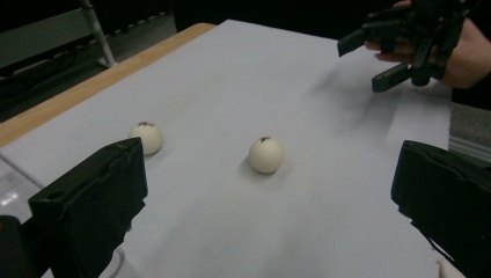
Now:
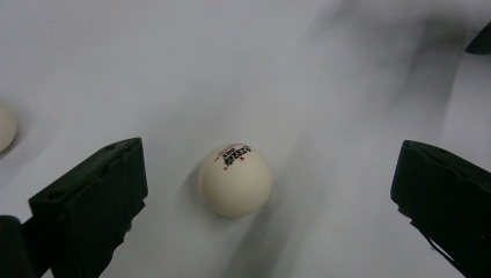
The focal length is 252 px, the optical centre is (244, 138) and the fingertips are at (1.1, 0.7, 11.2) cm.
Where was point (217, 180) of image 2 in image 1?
[257, 148]
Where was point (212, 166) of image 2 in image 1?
[255, 143]
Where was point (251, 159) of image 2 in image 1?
[273, 141]
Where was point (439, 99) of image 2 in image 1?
[385, 123]
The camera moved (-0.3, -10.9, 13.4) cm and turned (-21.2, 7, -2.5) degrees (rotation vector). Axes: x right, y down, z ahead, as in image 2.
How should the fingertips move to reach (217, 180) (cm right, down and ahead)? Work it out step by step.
Match in image 1: (257, 148)
Lens distortion: small
With the camera's turn undone = (257, 148) rotated by (21.2, -7, 2.5) degrees = (227, 51)
Parallax in y = 51 − 180 = -129 px
Pixels from centre = 51 − 138 = -87 px
Depth = (focal length × move down − pixels from centre × move ahead) ÷ parallax = (252 × (-10.9) − (-87) × 13.4) ÷ (-129) = (-2746.8 − (-1165.8)) ÷ (-129) = -1581 ÷ (-129) = 12.3 cm
Right of the camera = (x − centre x) × depth ÷ focal length = (217 − 244) × 12.3 ÷ 252 = -1.3 cm
Down from the camera = (y − centre y) × depth ÷ focal length = (180 − 138) × 12.3 ÷ 252 = 2.1 cm
Offset = (right, down, depth) − fingertips = (-1.3, 2.1, 12.3) − (1.1, 0.7, 11.2) = (-2.4, 1.4, 1.1) cm
Is that point where the fingertips would close? maybe
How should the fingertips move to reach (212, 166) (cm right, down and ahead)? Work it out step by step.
Match in image 1: (255, 143)
Lens distortion: small
With the camera's turn undone = (255, 143) rotated by (21.2, -7, 2.5) degrees = (225, 46)
Parallax in y = 46 − 166 = -120 px
Pixels from centre = 46 − 138 = -92 px
Depth = (focal length × move down − pixels from centre × move ahead) ÷ parallax = (252 × (-10.9) − (-92) × 13.4) ÷ (-120) = (-2746.8 − (-1232.8)) ÷ (-120) = -1514 ÷ (-120) = 12.6 cm
Right of the camera = (x − centre x) × depth ÷ focal length = (212 − 244) × 12.6 ÷ 252 = -1.6 cm
Down from the camera = (y − centre y) × depth ÷ focal length = (166 − 138) × 12.6 ÷ 252 = 1.4 cm
Offset = (right, down, depth) − fingertips = (-1.6, 1.4, 12.6) − (1.1, 0.7, 11.2) = (-2.7, 0.7, 1.4) cm
Is that point where the fingertips would close? maybe
